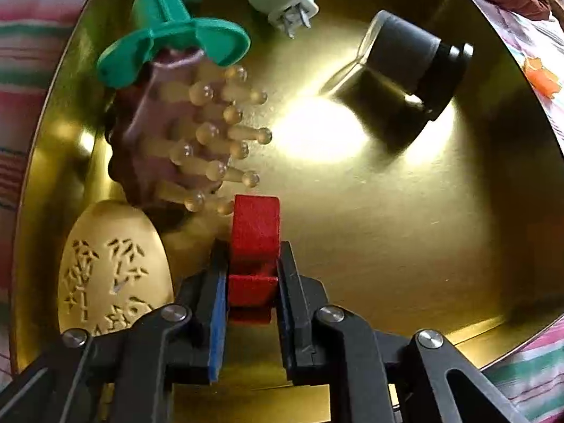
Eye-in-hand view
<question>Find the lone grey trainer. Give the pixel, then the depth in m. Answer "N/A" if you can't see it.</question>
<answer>N/A</answer>
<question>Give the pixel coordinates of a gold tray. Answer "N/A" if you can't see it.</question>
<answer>(436, 217)</answer>
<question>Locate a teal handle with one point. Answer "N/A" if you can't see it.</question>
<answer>(167, 33)</answer>
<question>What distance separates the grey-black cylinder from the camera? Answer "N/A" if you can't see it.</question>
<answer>0.176 m</answer>
